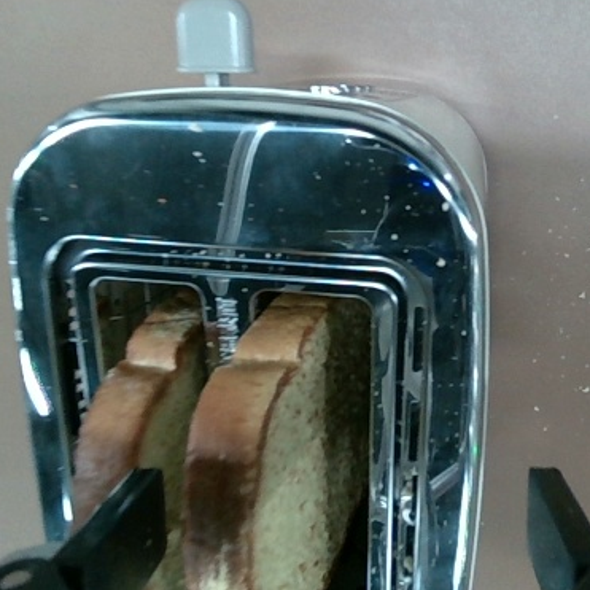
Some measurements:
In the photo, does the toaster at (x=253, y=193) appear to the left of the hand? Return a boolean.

True

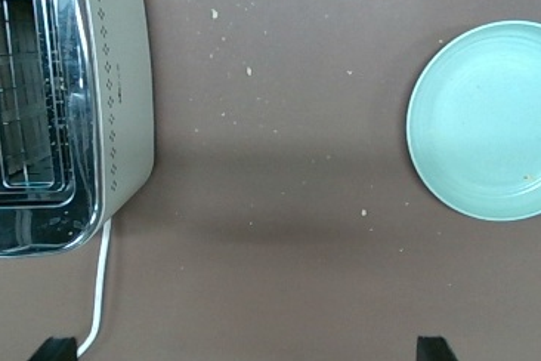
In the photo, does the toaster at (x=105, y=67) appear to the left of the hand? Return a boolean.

True

